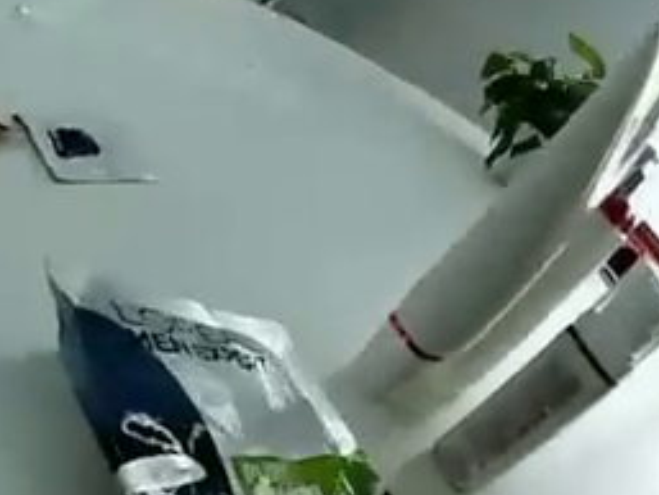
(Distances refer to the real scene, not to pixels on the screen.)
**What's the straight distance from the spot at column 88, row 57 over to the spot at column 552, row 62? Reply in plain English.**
The distance from the spot at column 88, row 57 to the spot at column 552, row 62 is 86 cm.

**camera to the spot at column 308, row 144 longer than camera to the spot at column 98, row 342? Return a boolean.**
true

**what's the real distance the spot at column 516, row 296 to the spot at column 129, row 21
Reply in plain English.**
In the real scene, the spot at column 516, row 296 and the spot at column 129, row 21 are separated by 45 cm, point to point.

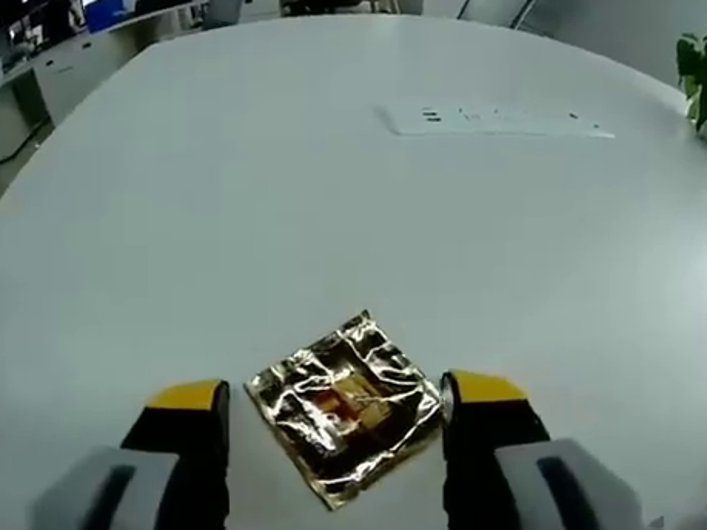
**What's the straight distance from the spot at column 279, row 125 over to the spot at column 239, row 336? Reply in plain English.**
The distance from the spot at column 279, row 125 to the spot at column 239, row 336 is 19 cm.

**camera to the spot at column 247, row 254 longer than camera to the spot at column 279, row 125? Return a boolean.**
false

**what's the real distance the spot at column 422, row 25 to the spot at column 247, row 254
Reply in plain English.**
In the real scene, the spot at column 422, row 25 and the spot at column 247, row 254 are separated by 67 cm, point to point.

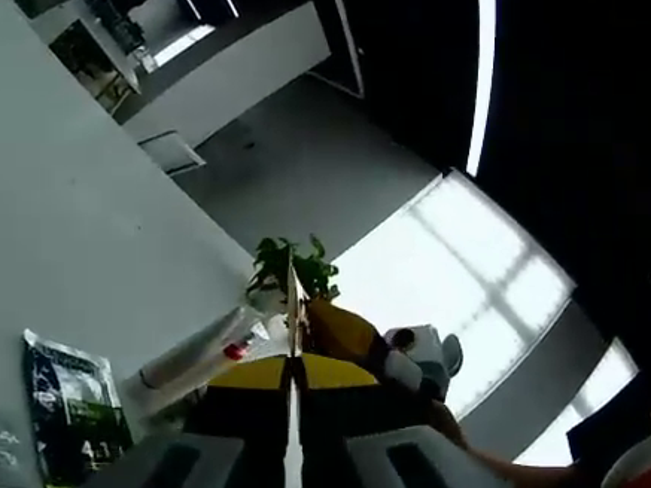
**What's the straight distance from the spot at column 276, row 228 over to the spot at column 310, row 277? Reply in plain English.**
The distance from the spot at column 276, row 228 to the spot at column 310, row 277 is 195 cm.

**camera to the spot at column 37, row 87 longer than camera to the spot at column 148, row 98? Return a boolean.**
false

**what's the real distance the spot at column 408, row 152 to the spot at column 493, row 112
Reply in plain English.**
In the real scene, the spot at column 408, row 152 and the spot at column 493, row 112 are separated by 109 cm, point to point.

